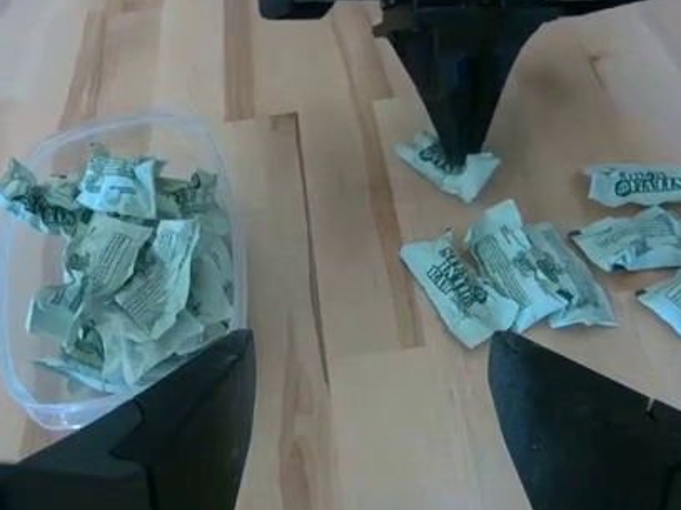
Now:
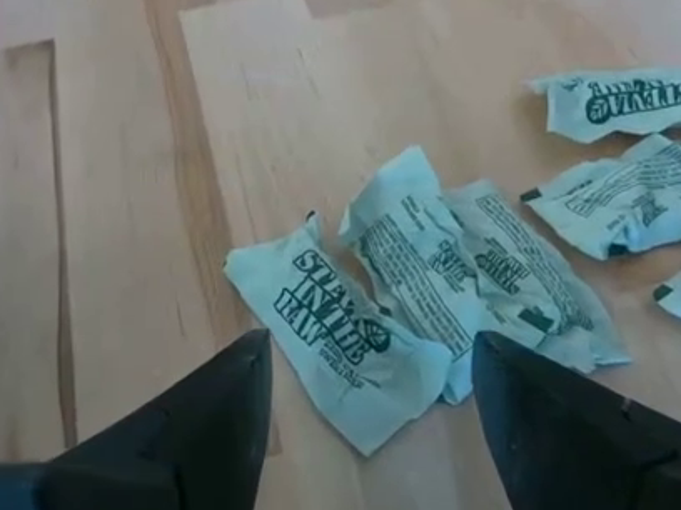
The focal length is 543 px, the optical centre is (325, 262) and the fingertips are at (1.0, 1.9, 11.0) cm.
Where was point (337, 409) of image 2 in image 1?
[456, 326]
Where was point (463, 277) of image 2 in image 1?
[529, 270]
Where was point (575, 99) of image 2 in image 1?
[608, 180]
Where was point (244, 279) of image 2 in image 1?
[410, 258]
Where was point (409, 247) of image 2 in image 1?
[502, 252]
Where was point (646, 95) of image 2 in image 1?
[654, 182]
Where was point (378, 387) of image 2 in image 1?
[479, 318]
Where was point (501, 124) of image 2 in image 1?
[564, 190]
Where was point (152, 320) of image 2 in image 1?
[359, 275]
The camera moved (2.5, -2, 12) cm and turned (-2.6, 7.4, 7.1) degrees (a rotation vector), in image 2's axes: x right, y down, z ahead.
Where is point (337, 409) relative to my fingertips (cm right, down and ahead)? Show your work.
In image 1: (456, 326)
Lens distortion: small
Without the rotation = (456, 326) rotated by (2.6, -7.4, -7.1) degrees = (389, 288)
Disparity in y = 288 − 409 = -121 px
Pixels from centre = 288 − 262 = 26 px
Depth = (focal length × move down − pixels from centre × move ahead) ÷ disparity = (543 × (-2) − 26 × 12) ÷ (-121) = (-1086 − 312) ÷ (-121) = -1398 ÷ (-121) = 11.6 cm
Right of the camera = (x − centre x) × depth ÷ focal length = (337 − 325) × 11.6 ÷ 543 = 0.3 cm
Down from the camera = (y − centre y) × depth ÷ focal length = (409 − 262) × 11.6 ÷ 543 = 3.1 cm
Offset = (right, down, depth) − fingertips = (0.3, 3.1, 11.6) − (1.0, 1.9, 11.0) = (-0.7, 1.2, 0.6) cm
Between the fingers? maybe
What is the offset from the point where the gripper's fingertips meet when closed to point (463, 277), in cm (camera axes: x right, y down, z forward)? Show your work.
In image 1: (529, 270)
Lens distortion: small
Without the rotation = (529, 270) rotated by (2.6, -7.4, -7.1) degrees = (451, 225)
Disparity in y = 225 − 277 = -52 px
Pixels from centre = 225 − 262 = -37 px
Depth = (focal length × move down − pixels from centre × move ahead) ÷ disparity = (543 × (-2) − (-37) × 12) ÷ (-52) = (-1086 − (-444)) ÷ (-52) = -642 ÷ (-52) = 12.3 cm
Right of the camera = (x − centre x) × depth ÷ focal length = (463 − 325) × 12.3 ÷ 543 = 3.1 cm
Down from the camera = (y − centre y) × depth ÷ focal length = (277 − 262) × 12.3 ÷ 543 = 0.3 cm
Offset = (right, down, depth) − fingertips = (3.1, 0.3, 12.3) − (1.0, 1.9, 11.0) = (2.1, -1.6, 1.3) cm
Between the fingers? no
